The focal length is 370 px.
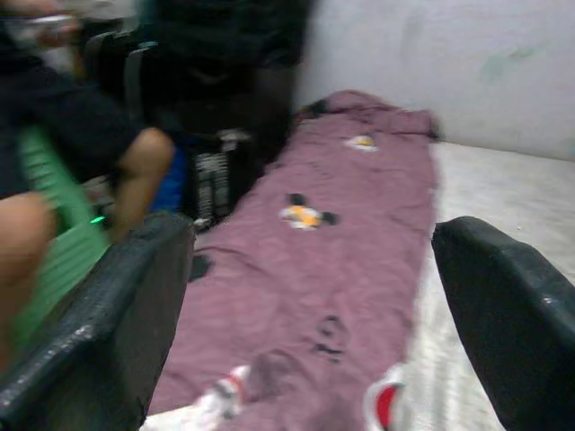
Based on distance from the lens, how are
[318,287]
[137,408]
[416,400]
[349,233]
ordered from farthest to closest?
[349,233] > [318,287] > [416,400] > [137,408]

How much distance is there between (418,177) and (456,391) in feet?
1.971

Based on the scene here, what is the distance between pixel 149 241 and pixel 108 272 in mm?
11

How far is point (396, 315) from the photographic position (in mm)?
532

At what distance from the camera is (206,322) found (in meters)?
0.525

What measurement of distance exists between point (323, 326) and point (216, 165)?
90.2 cm

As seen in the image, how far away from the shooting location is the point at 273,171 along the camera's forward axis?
0.982 m

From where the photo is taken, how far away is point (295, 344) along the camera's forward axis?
485mm

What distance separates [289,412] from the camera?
0.356 meters

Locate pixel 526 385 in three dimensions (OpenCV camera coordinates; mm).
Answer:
(43, 31, 66)

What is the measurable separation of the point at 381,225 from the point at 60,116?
2.561 feet

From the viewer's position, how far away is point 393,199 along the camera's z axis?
34.13 inches

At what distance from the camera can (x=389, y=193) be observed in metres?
0.895

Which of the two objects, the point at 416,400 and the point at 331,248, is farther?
the point at 331,248

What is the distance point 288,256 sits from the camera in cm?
66.8

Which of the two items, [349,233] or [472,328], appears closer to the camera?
[472,328]

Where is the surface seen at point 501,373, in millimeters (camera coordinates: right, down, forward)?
(42, 32, 73)

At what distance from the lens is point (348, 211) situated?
2.669 feet

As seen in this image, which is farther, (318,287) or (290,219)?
(290,219)

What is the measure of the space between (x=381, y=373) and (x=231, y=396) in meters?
0.183

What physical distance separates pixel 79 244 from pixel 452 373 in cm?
90.6

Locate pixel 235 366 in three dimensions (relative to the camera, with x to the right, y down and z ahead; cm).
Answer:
(-6.4, 19.1, 45.3)

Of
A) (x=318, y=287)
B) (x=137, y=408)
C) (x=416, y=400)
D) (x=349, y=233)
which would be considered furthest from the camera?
(x=349, y=233)
